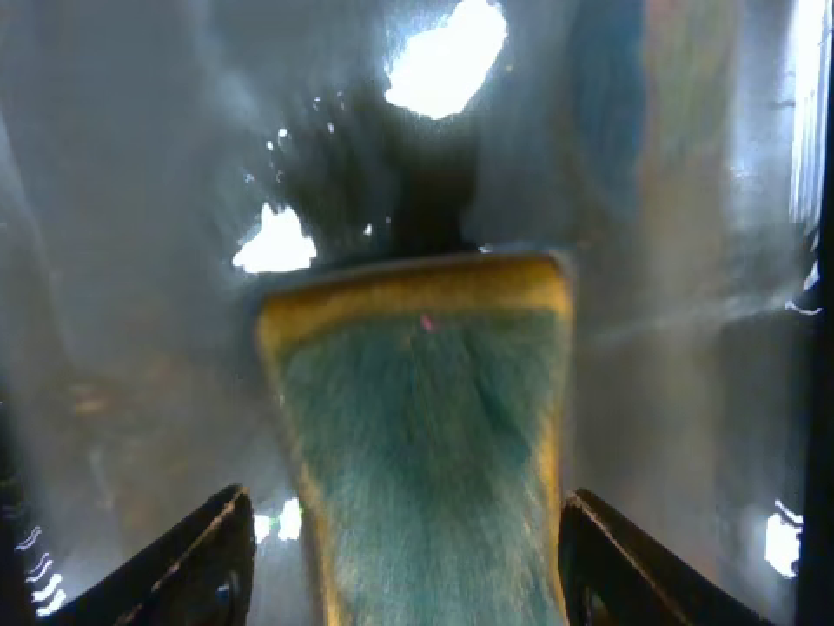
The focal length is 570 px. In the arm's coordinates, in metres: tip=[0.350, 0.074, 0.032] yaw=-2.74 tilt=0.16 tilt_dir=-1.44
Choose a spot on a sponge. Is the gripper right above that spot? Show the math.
Sponge: pixel (419, 433)
Where the gripper would land: (399, 435)
Gap right in the picture ≈ 0.004 m
Gap up in the picture ≈ 0.000 m
Picture right, in the arm's axes = (cos(yaw), sin(yaw)) = (cos(-2.74), sin(-2.74)) = (-0.920, -0.391)
Picture up, in the arm's axes = (-sin(yaw), cos(yaw)) = (0.391, -0.920)
Move = gap right · picture right + gap up · picture up = 0.004 · (-0.920, -0.391) + 0.000 · (0.391, -0.920) = (-0.004, -0.002) m
Goal = tip + move = (0.350, 0.074) + (-0.004, -0.002) = (0.346, 0.072) m
Length of the move = √((-0.004)² + (-0.002)²) = 0.004 m
Lined up (within 0.02 m)? 0.004 < 0.02, so yes
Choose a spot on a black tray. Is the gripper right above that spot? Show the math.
Black tray: pixel (115, 261)
Where the gripper would land: (399, 435)
Gap right in the picture ≈ -0.057 m
Gap up in the picture ≈ 0.037 m
Picture right, in the arm's axes = (cos(yaw), sin(yaw)) = (cos(-2.74), sin(-2.74)) = (-0.920, -0.391)
Picture up, in the arm's axes = (-sin(yaw), cos(yaw)) = (0.391, -0.920)
Move = gap right · picture right + gap up · picture up = -0.057 · (-0.920, -0.391) + 0.037 · (0.391, -0.920) = (0.067, -0.012) m
Goal = tip + move = (0.350, 0.074) + (0.067, -0.012) = (0.417, 0.062) m
Length of the move = √(0.067² + (-0.012)²) = 0.068 m
Lined up (within 0.02 m)? 0.068 ≥ 0.02, so no
